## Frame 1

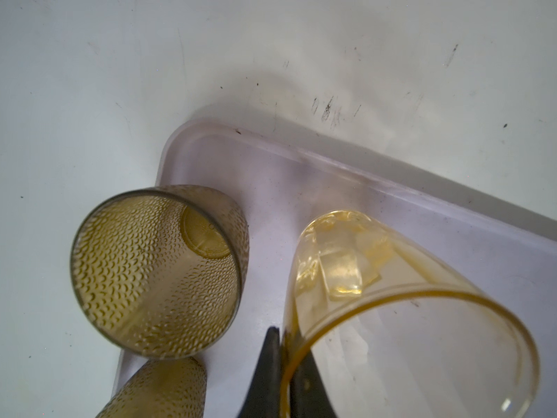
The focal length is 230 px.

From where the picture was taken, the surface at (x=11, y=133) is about one hundred seventy millimetres away.
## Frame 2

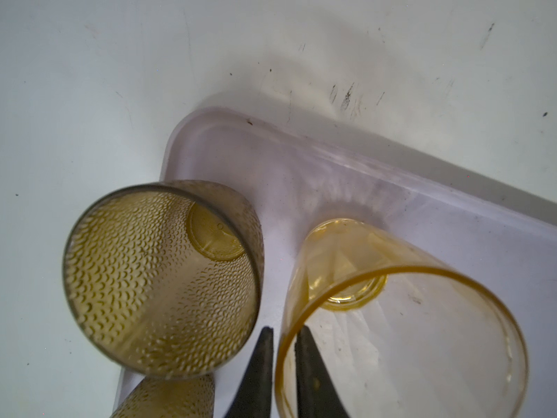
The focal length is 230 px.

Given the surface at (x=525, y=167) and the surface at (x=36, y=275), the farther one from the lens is the surface at (x=36, y=275).
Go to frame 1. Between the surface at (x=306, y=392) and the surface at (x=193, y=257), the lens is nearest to the surface at (x=306, y=392).
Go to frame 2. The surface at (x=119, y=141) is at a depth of one hundred fifty-six millimetres.
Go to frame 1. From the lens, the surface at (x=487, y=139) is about one hundred fifty-eight millimetres away.
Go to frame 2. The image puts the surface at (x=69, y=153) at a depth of one hundred fifty-nine millimetres.
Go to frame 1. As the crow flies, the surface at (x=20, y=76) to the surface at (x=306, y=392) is two hundred forty-four millimetres.
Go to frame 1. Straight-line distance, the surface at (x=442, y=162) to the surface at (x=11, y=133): three hundred six millimetres.
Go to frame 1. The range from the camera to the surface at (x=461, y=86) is one hundred fifty-two millimetres.
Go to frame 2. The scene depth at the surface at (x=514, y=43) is one hundred thirty-two millimetres.
